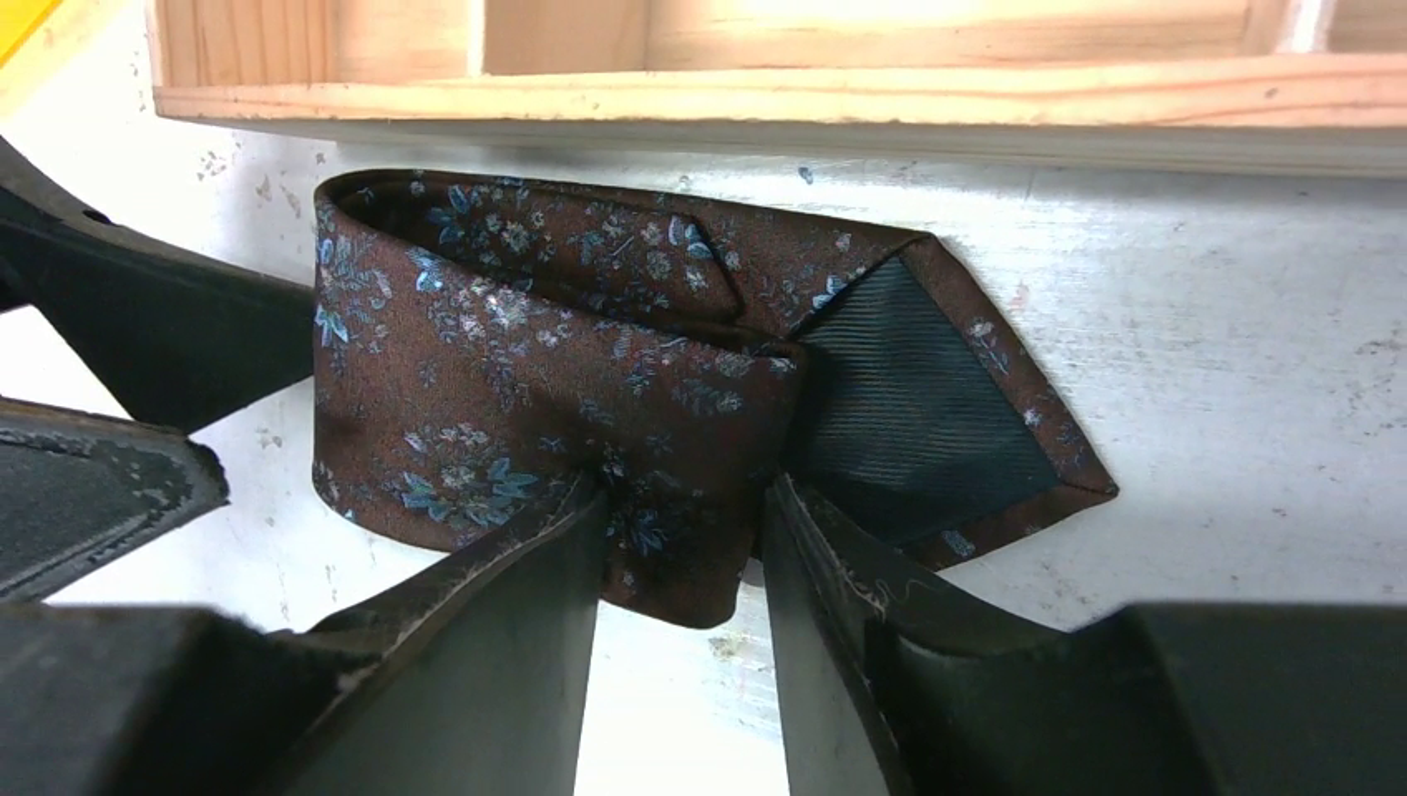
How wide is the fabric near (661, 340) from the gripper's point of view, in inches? 3.3 in, roughly.
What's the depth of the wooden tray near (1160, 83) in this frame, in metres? It's about 0.074 m away.
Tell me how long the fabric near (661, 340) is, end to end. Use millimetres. Roughly 153 mm.
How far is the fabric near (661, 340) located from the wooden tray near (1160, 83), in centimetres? About 7.8 cm.
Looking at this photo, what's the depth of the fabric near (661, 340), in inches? It's about 4.9 in away.
